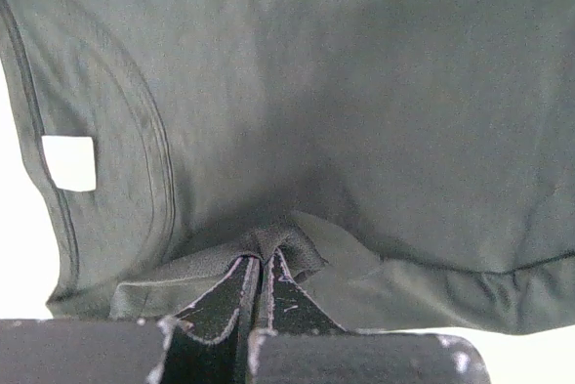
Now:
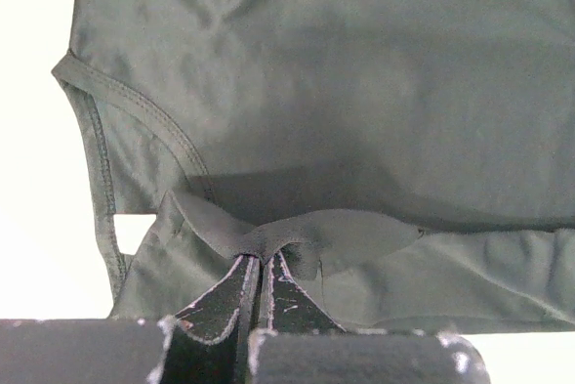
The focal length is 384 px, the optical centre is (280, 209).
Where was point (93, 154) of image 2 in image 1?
[14, 67]
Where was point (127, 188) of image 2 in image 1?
[58, 108]
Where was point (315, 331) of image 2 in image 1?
on the gripper
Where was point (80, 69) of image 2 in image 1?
out of view
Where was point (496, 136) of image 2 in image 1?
[487, 42]
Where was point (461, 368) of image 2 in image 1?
on the gripper
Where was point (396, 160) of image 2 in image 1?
[368, 73]
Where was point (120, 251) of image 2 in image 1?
[58, 183]
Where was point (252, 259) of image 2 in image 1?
on the gripper
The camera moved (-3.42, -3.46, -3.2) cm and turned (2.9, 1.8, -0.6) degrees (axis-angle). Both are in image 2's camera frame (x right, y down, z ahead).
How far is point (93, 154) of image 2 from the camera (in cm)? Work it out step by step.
In image 1: (14, 67)
Lens distortion: small
Corrected for the turn = (14, 67) rotated by (-2.9, -1.8, 0.6) degrees = (2, 83)
Disparity in x = 2 - 93 = -91 px
Pixels from centre = 2 - 280 = -278 px
Depth = (focal length · move right - pixels from centre · move ahead) / disparity = (384 · (-3.42) - (-278) · (-3.2)) / (-91) = (-1313.28 - 889.6) / (-91) = -2202.88 / (-91) = 24.2 cm
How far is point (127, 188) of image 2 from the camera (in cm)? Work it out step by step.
In image 1: (58, 108)
Lens distortion: small
Corrected for the turn = (58, 108) rotated by (-2.9, -1.8, 0.6) degrees = (45, 124)
Disparity in x = 45 - 127 = -82 px
Pixels from centre = 45 - 280 = -235 px
Depth = (focal length · move right - pixels from centre · move ahead) / disparity = (384 · (-3.42) - (-235) · (-3.2)) / (-82) = (-1313.28 - 752) / (-82) = -2065.28 / (-82) = 25.2 cm
